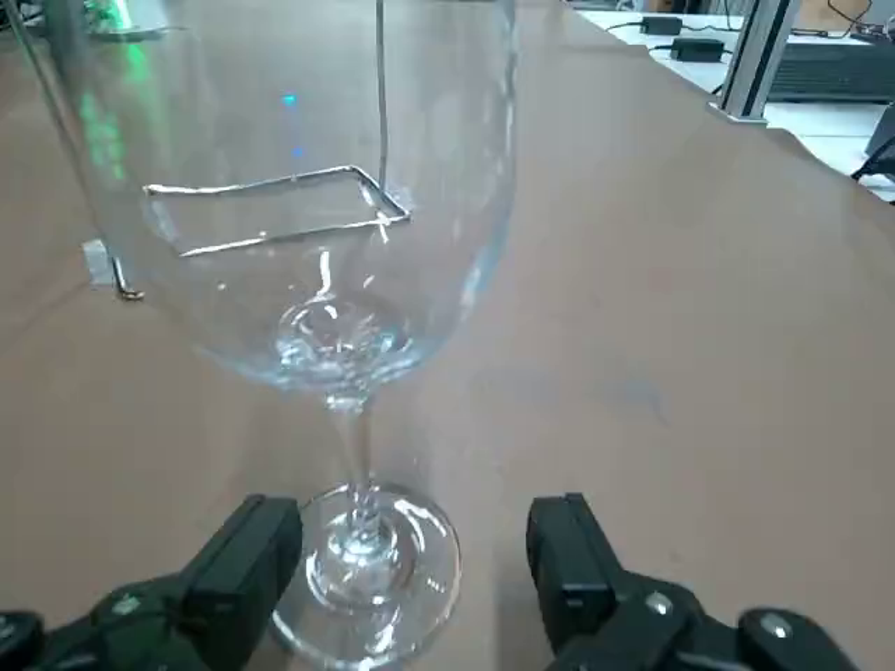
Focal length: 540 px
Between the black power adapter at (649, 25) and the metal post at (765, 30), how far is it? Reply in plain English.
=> Measured in 3D, the distance from the metal post at (765, 30) to the black power adapter at (649, 25) is 0.835 m.
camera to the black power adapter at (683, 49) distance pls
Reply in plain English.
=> Relative to the camera, the black power adapter at (683, 49) sits at a depth of 1.047 m.
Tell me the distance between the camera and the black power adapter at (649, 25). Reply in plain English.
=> From the viewpoint of this photo, the black power adapter at (649, 25) is 1.321 m away.
